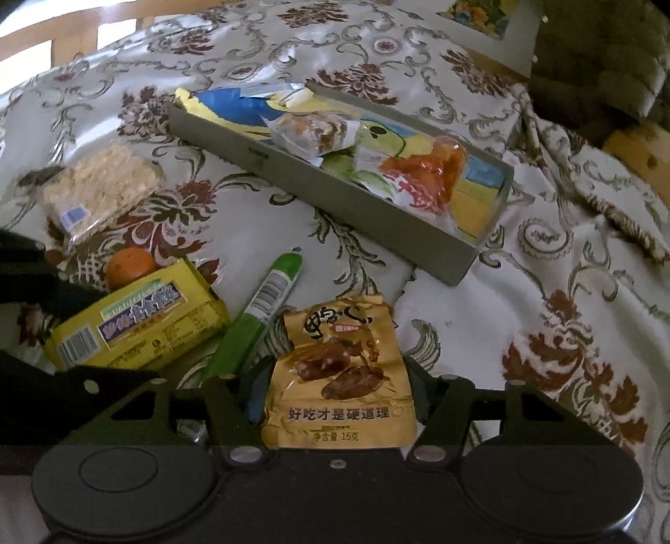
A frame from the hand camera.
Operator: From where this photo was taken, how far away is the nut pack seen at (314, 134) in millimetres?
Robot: 238 millimeters
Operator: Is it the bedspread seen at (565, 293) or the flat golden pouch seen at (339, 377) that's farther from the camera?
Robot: the bedspread
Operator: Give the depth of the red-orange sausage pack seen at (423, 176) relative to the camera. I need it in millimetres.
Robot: 237 millimeters
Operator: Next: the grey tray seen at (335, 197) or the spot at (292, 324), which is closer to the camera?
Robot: the spot at (292, 324)
